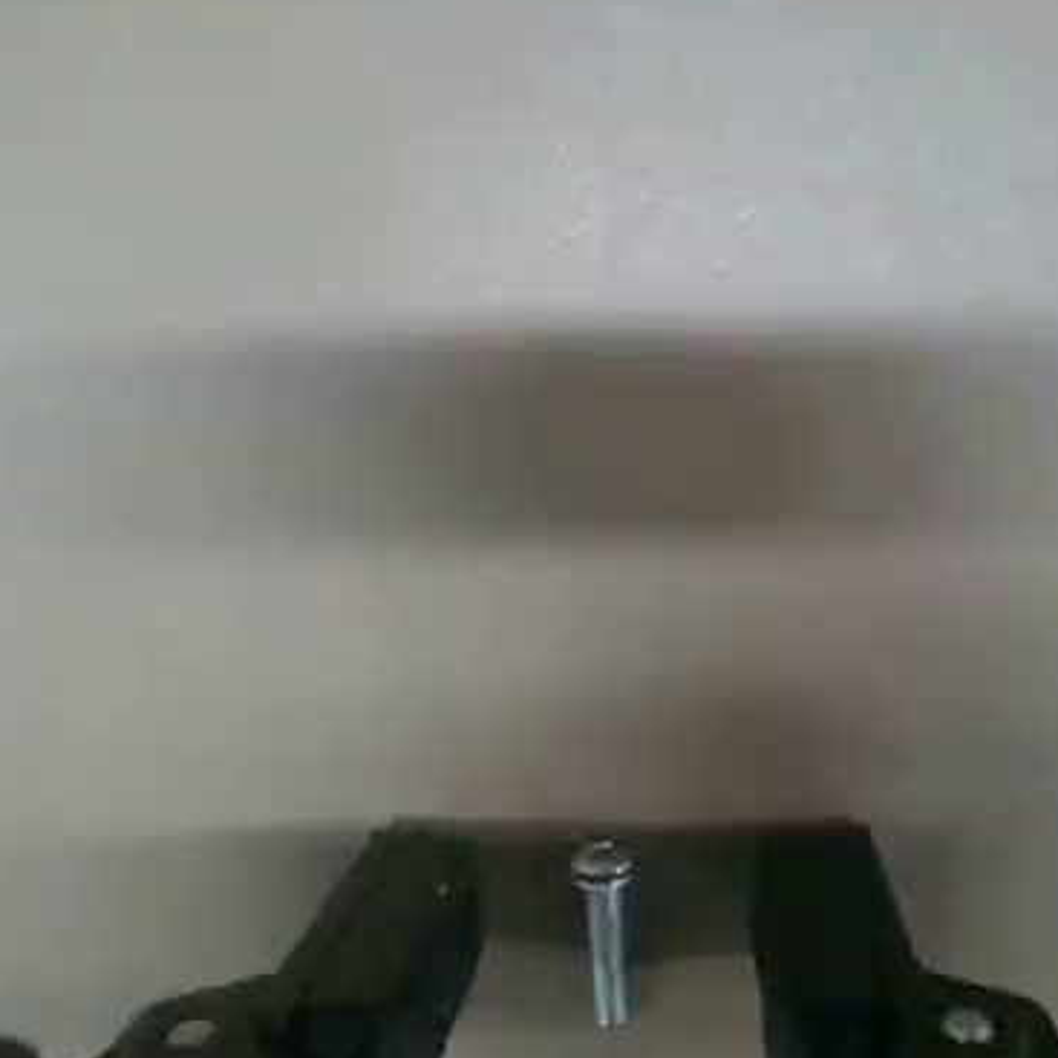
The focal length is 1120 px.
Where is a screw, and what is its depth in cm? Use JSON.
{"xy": [603, 932], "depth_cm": 16.0}
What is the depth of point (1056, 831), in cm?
16.2
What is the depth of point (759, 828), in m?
0.162
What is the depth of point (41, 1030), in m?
0.168
